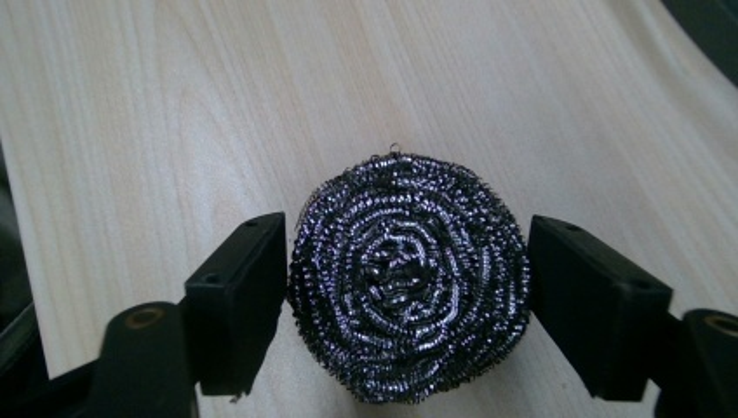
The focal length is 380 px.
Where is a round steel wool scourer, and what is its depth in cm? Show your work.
Location: (408, 289)
Endpoints: (355, 165), (457, 383)
Size in pixels = √((457 − 355)² + (383 − 165)²) = 241 px
Physical size ≈ 5.2 cm
Depth = focal length × physical size ÷ size in pixels = 380 × 5.2 ÷ 241 = 8.2 cm
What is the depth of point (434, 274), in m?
0.079
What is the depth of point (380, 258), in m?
0.080
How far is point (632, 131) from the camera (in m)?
0.123
